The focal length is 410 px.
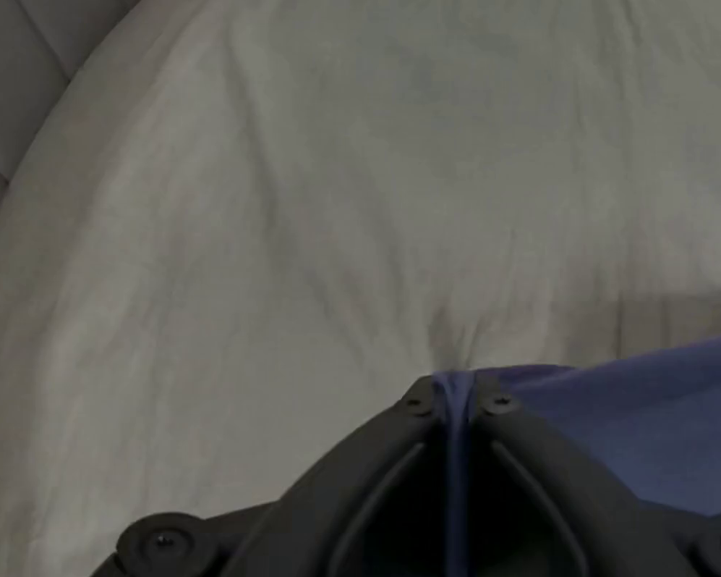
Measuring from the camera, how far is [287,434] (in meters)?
0.200

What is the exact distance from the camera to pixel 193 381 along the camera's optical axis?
0.727 feet

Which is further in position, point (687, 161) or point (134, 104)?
point (134, 104)

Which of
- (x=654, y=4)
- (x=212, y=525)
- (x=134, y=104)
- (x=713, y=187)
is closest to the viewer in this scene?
(x=212, y=525)

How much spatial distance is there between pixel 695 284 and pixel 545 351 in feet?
0.301

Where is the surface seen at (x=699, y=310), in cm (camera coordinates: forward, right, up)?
(16.2, 17.0, -2.0)

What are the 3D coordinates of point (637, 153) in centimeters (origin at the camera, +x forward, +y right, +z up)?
(19.8, 16.5, 7.7)

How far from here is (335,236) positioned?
229 mm

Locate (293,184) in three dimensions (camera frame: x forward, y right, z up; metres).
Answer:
(0.249, -0.043, 0.063)

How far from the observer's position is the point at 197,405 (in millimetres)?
217

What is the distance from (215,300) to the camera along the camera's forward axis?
235mm

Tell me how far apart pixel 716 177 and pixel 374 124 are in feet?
0.741

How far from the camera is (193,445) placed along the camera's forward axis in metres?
0.209

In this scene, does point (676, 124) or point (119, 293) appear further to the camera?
point (119, 293)

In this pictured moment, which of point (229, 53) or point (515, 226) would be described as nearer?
point (515, 226)

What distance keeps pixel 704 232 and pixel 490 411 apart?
7.43 inches

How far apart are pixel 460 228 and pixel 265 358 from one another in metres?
0.124

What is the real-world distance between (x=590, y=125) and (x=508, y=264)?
0.112 m

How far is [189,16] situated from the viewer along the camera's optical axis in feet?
1.267

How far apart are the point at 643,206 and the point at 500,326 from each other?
0.109 metres

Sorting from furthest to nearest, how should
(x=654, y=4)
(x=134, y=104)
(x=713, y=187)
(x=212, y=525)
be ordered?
(x=134, y=104), (x=654, y=4), (x=713, y=187), (x=212, y=525)

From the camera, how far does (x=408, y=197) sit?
226 mm

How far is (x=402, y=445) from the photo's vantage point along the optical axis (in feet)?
0.275
